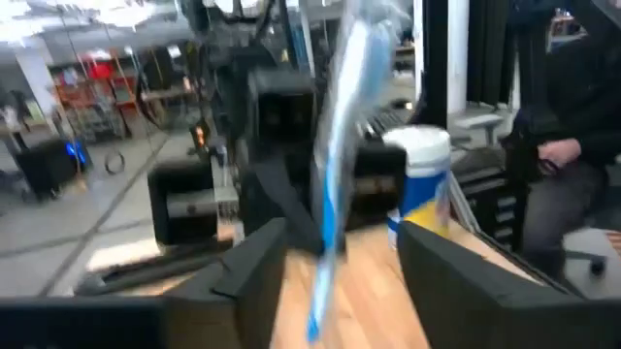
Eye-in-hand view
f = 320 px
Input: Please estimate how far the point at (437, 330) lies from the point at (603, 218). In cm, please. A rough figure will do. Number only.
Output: 139
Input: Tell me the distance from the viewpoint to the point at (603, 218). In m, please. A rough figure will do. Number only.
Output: 1.07
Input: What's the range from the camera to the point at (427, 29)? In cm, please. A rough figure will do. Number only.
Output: 55
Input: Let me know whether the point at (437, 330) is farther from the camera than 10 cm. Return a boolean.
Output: False
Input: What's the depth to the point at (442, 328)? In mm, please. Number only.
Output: 76
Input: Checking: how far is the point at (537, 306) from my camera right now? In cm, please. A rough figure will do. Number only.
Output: 5
